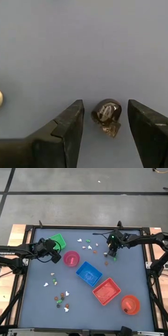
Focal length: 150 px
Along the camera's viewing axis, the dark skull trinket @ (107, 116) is 100 millimeters out.
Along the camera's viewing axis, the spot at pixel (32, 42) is 106 millimeters out.
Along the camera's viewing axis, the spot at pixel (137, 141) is 88 millimeters out.
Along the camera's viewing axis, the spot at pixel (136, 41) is 116 millimeters out.
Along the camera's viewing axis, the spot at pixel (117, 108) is 101 millimeters out.
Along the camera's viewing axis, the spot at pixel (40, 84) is 105 millimeters out.
